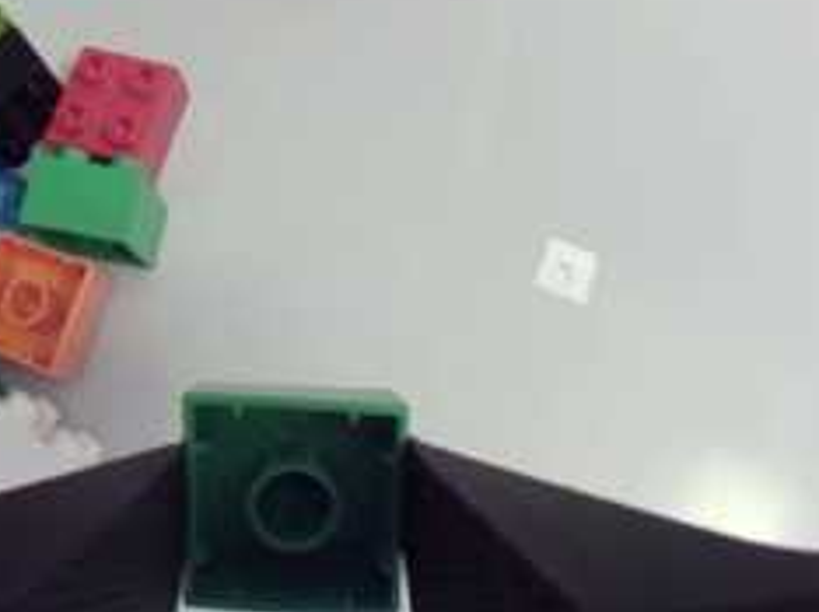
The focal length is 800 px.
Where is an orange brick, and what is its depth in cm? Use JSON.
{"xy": [36, 292], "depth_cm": 20.8}
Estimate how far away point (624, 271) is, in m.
0.22
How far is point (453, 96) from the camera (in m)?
0.24
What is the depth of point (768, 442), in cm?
20.6
